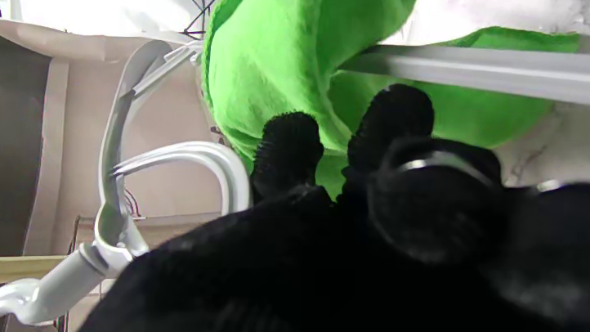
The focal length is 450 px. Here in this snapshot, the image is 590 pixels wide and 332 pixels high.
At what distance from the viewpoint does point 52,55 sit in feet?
2.595

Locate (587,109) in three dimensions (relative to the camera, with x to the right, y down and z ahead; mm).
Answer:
(150, -29, 227)

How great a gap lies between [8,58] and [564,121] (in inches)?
33.15

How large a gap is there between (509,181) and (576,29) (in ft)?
0.309

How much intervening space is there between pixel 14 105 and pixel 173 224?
0.327 metres

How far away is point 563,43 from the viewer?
22.6 centimetres

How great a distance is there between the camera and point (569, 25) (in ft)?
0.760

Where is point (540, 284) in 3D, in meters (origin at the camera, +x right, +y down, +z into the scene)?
(0.041, 0.020, 0.076)

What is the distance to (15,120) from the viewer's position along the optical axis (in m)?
0.695

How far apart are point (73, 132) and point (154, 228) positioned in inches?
8.42

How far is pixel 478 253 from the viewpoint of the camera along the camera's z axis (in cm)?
8.3

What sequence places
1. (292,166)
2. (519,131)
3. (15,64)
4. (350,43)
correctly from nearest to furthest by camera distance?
(292,166)
(350,43)
(519,131)
(15,64)

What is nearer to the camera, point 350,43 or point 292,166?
point 292,166

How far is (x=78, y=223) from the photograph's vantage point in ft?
2.060

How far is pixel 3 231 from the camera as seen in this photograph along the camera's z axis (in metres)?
0.577

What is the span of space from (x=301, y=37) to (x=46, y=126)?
65.9 cm

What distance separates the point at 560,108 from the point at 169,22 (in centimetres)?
352.7

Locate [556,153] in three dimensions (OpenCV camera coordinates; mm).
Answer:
(144, -7, 245)

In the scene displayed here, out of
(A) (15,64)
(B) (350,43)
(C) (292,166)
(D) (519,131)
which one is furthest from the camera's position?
(A) (15,64)

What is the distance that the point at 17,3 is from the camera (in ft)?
11.673

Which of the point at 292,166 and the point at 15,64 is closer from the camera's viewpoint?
the point at 292,166

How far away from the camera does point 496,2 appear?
27.4 cm
